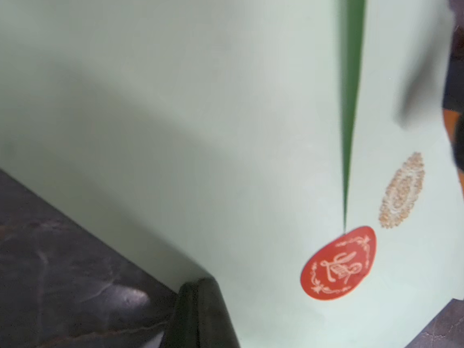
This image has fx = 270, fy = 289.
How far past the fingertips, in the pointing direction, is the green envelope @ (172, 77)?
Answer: Approximately 0.9 cm.
